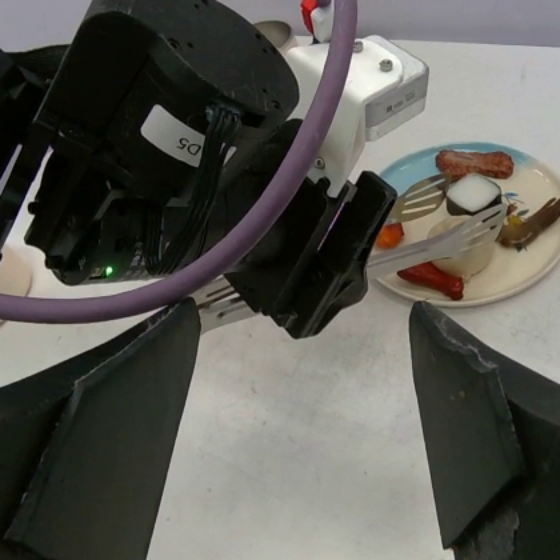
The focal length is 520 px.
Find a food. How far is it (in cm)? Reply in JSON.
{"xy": [494, 164], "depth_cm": 53.5}
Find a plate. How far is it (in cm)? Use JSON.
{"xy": [515, 271], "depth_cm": 45.8}
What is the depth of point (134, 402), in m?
0.100
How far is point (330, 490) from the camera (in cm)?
39.0
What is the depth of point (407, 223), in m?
0.525
